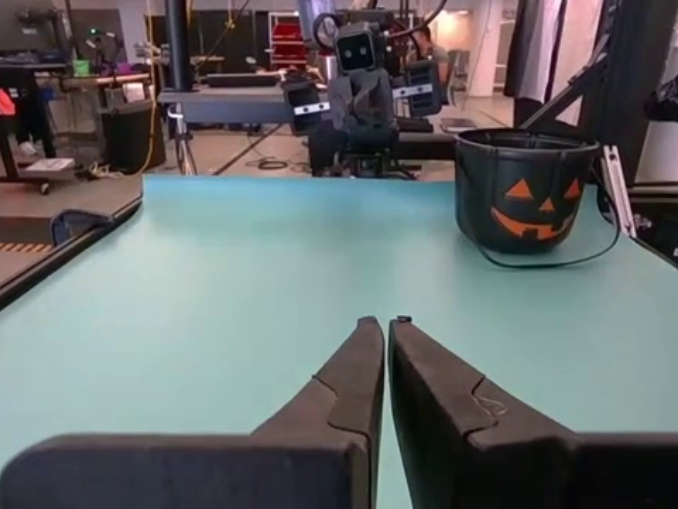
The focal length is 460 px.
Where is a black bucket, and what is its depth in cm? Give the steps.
Position in the image: (524, 168)
Edges: (456, 190), (582, 190)
Apparent size = 582 - 456 = 126 px
Actual size: about 14.4 cm
Depth = focal length * actual size / apparent size = 460 * 14.4 / 126 = 52.6 cm
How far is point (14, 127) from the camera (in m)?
4.03
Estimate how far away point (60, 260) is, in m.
0.54
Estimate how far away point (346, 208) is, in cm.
71.0
